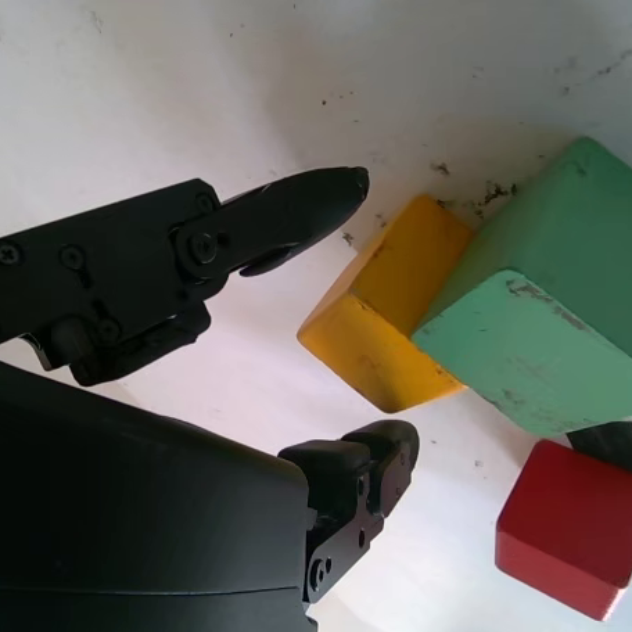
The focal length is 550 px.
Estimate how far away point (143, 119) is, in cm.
24.5
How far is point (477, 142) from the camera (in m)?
0.16
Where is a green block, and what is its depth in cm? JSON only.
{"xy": [563, 312], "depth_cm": 11.9}
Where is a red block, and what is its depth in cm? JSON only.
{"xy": [575, 516], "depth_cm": 21.3}
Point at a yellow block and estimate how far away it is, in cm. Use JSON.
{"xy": [356, 331], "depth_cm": 17.2}
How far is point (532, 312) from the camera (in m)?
0.12
